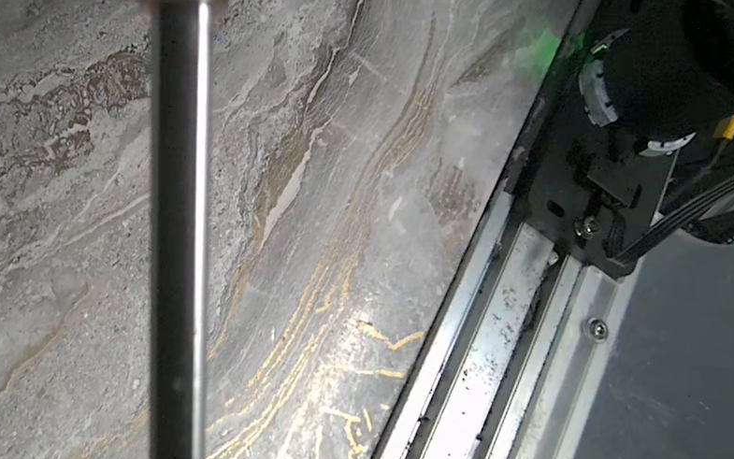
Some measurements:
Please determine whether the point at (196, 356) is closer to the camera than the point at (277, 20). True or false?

true

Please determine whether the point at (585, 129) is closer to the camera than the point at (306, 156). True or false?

false

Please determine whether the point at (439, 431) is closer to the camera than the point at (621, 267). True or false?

true

